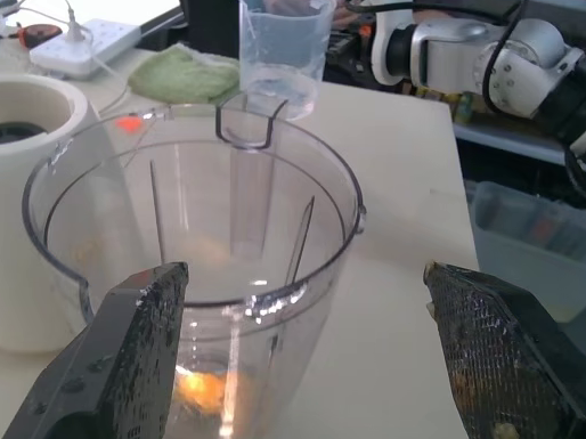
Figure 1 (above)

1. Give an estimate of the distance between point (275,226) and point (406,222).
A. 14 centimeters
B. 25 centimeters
B
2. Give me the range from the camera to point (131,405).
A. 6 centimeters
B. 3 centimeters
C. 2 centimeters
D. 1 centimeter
A
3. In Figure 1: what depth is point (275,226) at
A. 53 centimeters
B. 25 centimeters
B
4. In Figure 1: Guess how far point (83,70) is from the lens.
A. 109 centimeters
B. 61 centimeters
B
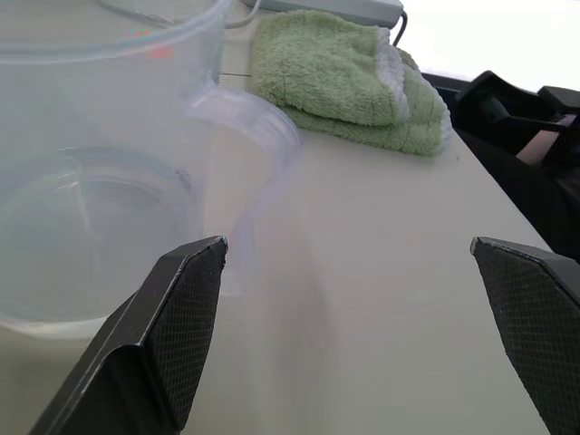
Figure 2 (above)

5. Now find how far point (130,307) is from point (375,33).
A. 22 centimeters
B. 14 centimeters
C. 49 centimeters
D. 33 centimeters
D
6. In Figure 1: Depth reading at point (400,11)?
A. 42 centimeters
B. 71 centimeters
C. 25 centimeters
A
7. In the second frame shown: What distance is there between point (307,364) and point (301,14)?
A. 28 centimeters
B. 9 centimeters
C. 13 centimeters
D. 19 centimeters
A
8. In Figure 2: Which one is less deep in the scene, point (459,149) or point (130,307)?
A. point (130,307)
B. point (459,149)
A
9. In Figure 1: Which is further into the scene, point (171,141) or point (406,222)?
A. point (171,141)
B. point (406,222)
B
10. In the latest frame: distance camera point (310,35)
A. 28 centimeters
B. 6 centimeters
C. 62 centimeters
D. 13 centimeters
A
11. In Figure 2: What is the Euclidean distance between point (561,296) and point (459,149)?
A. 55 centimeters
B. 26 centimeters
B
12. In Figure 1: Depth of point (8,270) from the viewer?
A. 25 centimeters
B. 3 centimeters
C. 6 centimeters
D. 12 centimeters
A
